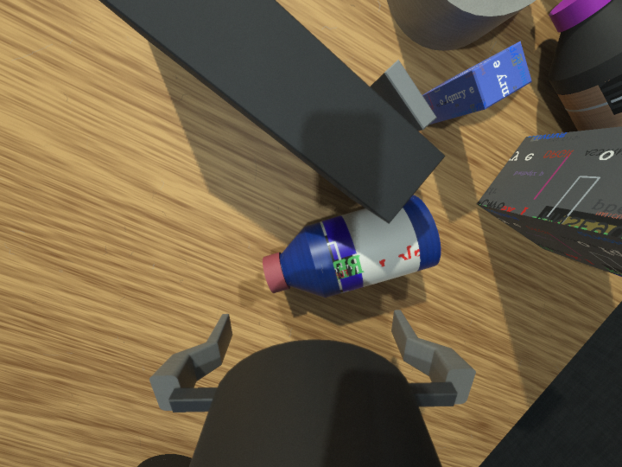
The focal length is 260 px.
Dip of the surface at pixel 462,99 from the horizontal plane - 90 degrees
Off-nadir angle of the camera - 16 degrees
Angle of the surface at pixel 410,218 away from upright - 48 degrees
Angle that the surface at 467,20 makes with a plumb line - 0 degrees
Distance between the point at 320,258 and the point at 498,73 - 14.3 centimetres
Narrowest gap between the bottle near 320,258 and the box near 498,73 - 5.4 centimetres
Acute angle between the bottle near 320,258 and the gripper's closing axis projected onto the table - 15 degrees
